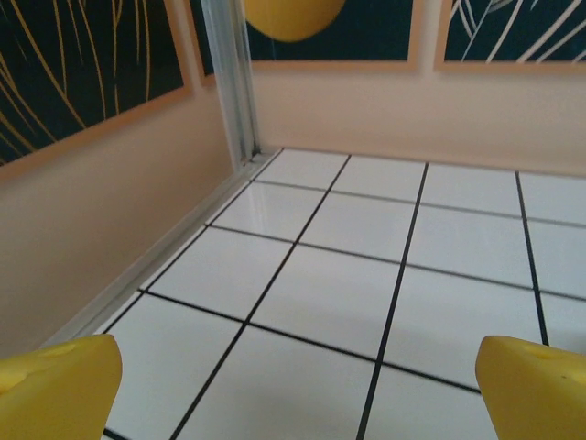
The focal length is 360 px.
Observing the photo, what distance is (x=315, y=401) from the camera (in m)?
0.22

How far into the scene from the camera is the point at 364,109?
1.601 feet

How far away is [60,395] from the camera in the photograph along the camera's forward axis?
0.236 feet

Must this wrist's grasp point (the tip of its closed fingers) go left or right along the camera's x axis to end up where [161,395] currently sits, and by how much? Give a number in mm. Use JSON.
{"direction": "left", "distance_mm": 85}

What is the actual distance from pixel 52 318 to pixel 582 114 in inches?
22.64

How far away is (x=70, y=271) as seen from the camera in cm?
33.2

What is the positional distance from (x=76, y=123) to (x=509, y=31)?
1.480 feet

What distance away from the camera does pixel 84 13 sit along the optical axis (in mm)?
324

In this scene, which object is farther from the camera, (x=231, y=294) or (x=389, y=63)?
(x=389, y=63)

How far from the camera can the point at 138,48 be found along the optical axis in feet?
1.25

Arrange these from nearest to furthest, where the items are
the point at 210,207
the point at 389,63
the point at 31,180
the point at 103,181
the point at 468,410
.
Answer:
1. the point at 468,410
2. the point at 31,180
3. the point at 103,181
4. the point at 210,207
5. the point at 389,63

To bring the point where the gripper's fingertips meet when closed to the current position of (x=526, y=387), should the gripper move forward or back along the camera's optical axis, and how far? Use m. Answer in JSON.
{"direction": "back", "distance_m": 0.019}

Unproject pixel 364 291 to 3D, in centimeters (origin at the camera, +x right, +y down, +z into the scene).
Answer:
(5.9, 5.5, 29.0)

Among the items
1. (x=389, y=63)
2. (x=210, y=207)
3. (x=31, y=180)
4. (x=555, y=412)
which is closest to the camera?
(x=555, y=412)

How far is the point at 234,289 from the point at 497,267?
0.22 meters

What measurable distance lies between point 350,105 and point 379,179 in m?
0.12

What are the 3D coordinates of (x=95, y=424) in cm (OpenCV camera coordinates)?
(-4.6, 4.7, 8.4)

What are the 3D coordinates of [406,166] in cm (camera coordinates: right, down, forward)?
(14.5, -7.0, 45.7)

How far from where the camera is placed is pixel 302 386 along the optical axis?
22.9 centimetres

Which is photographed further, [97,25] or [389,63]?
[389,63]

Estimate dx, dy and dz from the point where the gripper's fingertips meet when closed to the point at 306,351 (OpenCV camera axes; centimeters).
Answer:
(0.9, 5.5, 15.6)

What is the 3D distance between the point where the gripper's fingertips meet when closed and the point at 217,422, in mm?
154

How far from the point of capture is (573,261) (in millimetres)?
296

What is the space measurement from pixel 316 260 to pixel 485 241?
0.507 ft

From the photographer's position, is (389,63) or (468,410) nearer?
(468,410)

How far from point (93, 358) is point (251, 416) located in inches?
6.22

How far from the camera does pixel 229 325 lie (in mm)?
273
